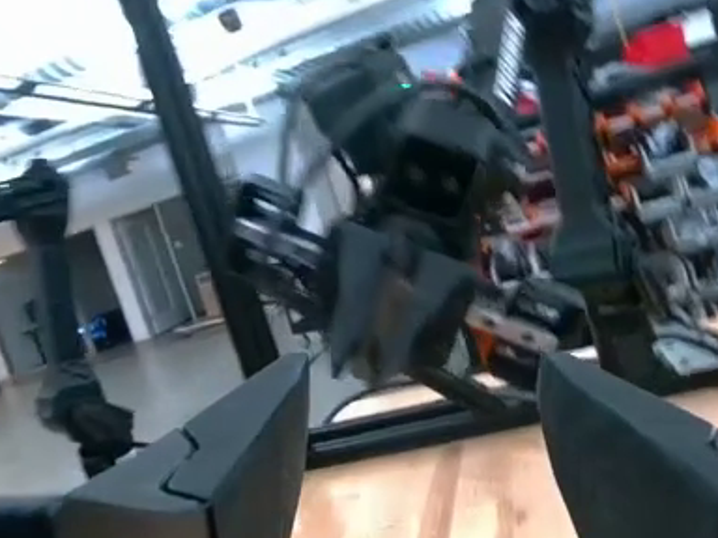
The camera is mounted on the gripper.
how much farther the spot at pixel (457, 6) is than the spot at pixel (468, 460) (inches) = 157.3
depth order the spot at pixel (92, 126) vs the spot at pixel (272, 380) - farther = spot at pixel (92, 126)
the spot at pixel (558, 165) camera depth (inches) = 22.0
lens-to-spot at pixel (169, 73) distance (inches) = 23.9
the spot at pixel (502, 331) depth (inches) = 12.1
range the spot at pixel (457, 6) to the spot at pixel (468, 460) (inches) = 180.5
